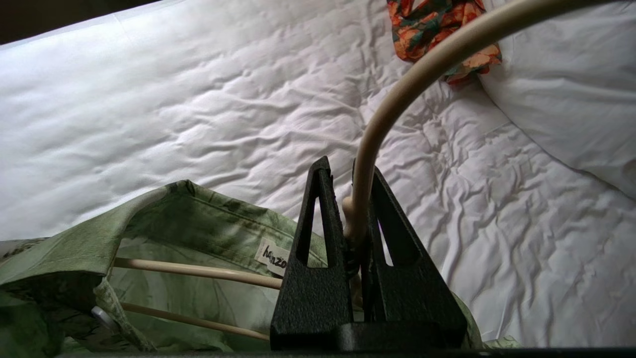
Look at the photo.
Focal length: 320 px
From the lens, the point at <127, 137> is about 55.7 cm away.
From the lens, the point at <620, 37> is about 60.5 cm away.
From the lens, the point at <292, 59> is about 71.4 cm away.
From the lens, the point at <502, 266> is about 59.0 cm away.
From the lens, the point at <390, 144> is about 67.1 cm away.
